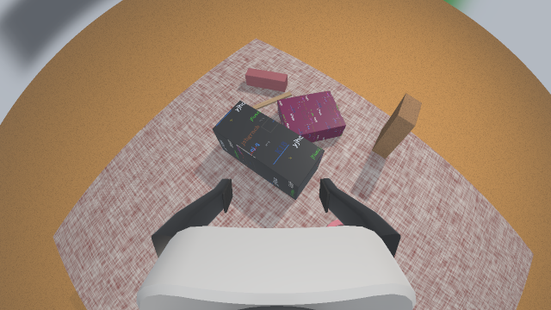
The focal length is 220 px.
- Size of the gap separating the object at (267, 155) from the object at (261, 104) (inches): 2.0
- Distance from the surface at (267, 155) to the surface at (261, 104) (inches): 9.5
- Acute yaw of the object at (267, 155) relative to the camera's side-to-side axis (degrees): 36
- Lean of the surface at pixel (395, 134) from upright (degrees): 0
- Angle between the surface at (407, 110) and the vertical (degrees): 90
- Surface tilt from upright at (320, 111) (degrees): 90
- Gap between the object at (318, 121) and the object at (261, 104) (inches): 1.4
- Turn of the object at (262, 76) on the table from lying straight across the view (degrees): 16
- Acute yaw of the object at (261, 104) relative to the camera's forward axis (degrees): 68
